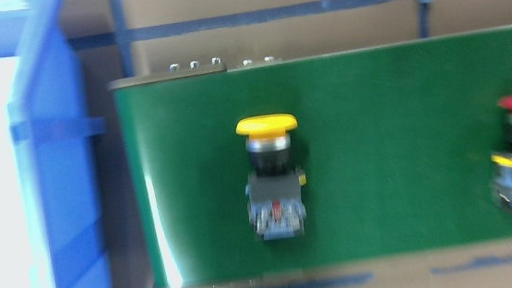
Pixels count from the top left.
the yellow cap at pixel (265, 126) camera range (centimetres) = 27.7
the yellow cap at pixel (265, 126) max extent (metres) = 0.041
